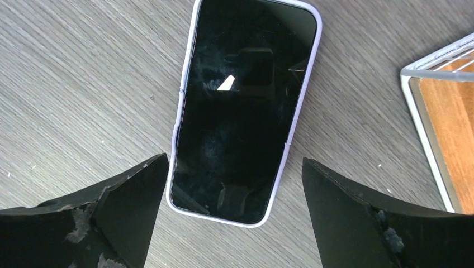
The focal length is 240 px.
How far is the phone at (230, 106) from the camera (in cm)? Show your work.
Real size ~ 7.5 cm
Opposite edges: (179, 97), (297, 118)
Size in pixels = sqrt((297 - 179)**2 + (118 - 97)**2) = 120 px
Distance from the camera = focal length * real size / size in pixels = 240 * 7.5 / 120 = 15.0 cm
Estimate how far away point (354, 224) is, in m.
0.084
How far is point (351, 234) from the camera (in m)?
0.086
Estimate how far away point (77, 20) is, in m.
0.155
